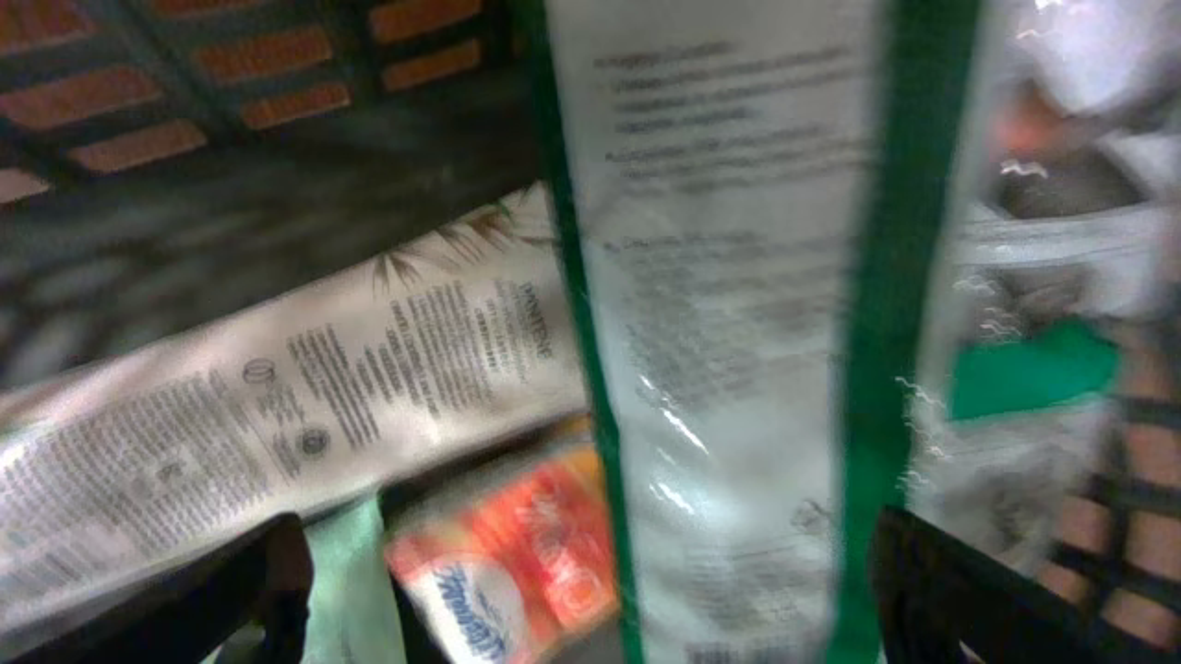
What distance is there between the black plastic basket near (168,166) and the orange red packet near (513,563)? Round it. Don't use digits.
Five inches

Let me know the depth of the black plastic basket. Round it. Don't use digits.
Six inches

